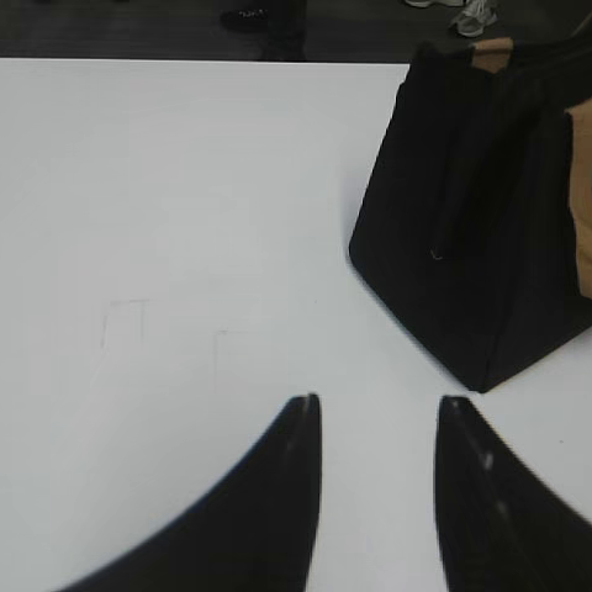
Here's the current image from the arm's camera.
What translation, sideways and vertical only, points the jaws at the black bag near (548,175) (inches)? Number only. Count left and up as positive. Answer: (-3, 1)
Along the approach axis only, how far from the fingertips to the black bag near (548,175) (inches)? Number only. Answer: 8
